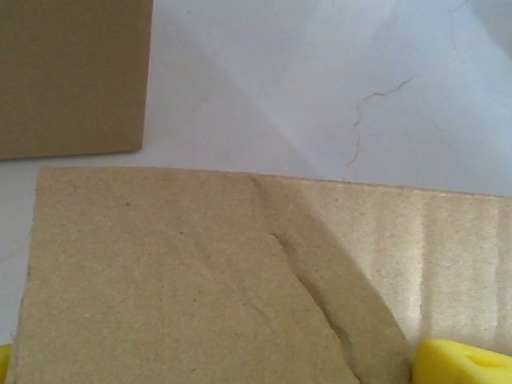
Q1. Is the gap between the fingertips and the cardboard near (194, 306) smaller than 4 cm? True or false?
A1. True

